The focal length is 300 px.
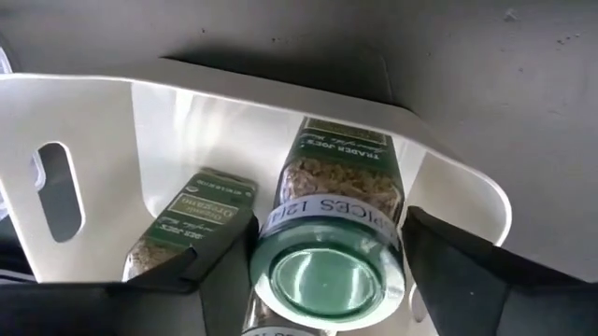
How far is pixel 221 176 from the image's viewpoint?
0.190 meters

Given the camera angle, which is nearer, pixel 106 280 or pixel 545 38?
pixel 545 38

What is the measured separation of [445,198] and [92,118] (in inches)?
7.09

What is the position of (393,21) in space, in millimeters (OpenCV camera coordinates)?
(45, -74, 148)

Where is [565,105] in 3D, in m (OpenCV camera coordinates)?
(0.137, -0.034, 0.155)

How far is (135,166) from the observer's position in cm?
19.9

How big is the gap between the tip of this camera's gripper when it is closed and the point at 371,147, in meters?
0.035

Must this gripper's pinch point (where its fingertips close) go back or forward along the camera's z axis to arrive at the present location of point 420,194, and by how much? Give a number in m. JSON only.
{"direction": "forward", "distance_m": 0.065}

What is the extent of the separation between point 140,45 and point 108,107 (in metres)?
0.041

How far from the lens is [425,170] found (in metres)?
0.175

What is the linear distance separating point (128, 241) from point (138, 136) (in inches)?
2.70

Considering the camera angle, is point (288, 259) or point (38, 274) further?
point (38, 274)

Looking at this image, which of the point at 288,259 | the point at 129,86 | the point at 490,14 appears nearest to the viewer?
the point at 288,259

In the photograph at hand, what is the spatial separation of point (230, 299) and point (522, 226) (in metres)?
0.200

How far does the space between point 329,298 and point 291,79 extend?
0.394 feet

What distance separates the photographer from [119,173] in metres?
0.185

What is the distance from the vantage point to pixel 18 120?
118 millimetres

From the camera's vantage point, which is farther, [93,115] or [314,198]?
[93,115]

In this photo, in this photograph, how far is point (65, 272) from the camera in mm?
158

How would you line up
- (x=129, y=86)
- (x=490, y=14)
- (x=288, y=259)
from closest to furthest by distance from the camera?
(x=288, y=259) < (x=490, y=14) < (x=129, y=86)

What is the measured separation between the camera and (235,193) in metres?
0.179

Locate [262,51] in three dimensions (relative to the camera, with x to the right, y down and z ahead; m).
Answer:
(-0.022, -0.065, 0.165)

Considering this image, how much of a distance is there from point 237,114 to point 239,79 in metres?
0.031

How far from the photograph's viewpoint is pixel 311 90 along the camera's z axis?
163 mm

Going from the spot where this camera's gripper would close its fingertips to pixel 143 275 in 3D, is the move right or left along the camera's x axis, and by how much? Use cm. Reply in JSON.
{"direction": "left", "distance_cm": 4.2}

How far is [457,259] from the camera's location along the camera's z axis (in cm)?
7.3

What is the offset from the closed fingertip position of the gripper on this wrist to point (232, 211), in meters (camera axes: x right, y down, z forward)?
(-0.048, 0.003, 0.054)
